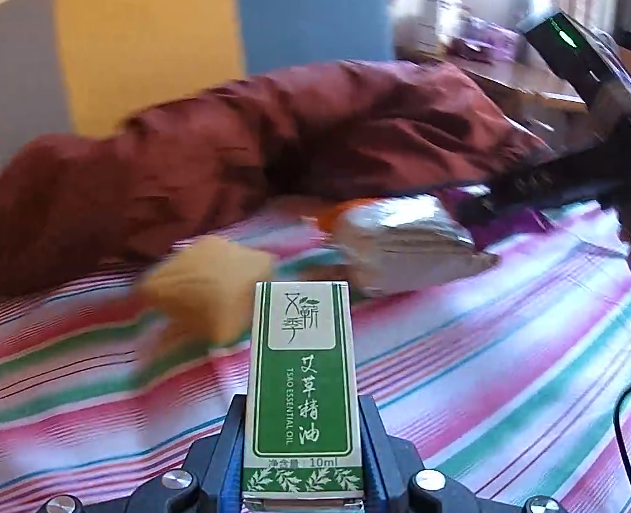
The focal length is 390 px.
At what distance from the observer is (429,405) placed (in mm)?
199

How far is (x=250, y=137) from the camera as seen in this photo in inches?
11.84

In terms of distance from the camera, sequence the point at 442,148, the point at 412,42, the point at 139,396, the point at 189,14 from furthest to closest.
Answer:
the point at 412,42, the point at 189,14, the point at 442,148, the point at 139,396

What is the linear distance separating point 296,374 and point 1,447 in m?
0.209

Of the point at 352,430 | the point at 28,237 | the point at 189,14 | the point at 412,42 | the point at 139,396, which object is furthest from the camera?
the point at 412,42

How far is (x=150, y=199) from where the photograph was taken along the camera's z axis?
0.827ft

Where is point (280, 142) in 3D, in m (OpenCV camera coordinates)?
(-0.029, -0.097, 0.321)

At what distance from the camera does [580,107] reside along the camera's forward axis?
0.873 meters

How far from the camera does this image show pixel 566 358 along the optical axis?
22.5 cm

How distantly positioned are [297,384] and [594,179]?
5.63 inches

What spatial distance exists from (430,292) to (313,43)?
0.695m

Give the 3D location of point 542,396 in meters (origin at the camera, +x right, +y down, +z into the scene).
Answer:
(0.144, 0.083, 0.202)

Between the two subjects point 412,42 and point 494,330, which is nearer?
point 494,330

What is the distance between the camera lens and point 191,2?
627 mm

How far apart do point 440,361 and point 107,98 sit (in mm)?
749

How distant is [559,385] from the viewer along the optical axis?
0.683ft

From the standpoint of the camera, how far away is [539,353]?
229 millimetres

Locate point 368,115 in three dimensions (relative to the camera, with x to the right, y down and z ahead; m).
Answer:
(0.050, -0.132, 0.343)

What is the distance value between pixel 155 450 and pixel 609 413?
0.929ft

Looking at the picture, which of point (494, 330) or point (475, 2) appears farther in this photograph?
point (475, 2)

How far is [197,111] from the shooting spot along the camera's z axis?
0.270 metres

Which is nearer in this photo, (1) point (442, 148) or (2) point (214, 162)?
(2) point (214, 162)

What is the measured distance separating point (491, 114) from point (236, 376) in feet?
1.205
